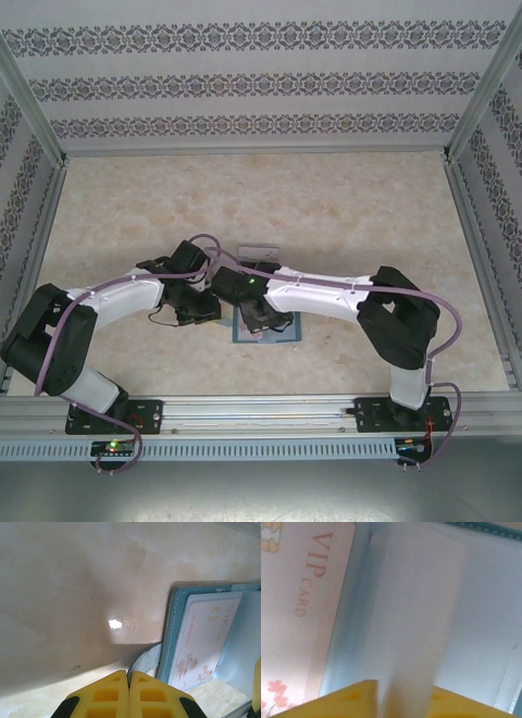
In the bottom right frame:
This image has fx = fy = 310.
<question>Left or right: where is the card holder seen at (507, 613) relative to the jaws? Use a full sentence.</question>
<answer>From the hand's current position, the card holder seen at (507, 613) is to the right.</answer>
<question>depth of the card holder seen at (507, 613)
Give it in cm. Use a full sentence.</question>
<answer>From the look of it, the card holder seen at (507, 613) is 12.6 centimetres from the camera.</answer>
